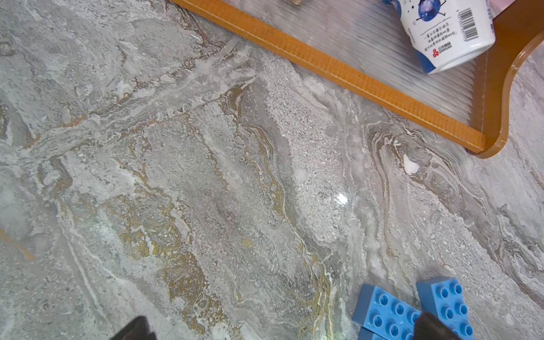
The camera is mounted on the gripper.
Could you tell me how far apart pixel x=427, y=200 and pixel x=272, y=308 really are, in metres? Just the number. 0.190
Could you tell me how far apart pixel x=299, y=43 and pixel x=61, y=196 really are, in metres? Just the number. 0.236
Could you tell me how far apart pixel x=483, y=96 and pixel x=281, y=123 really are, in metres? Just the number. 0.253
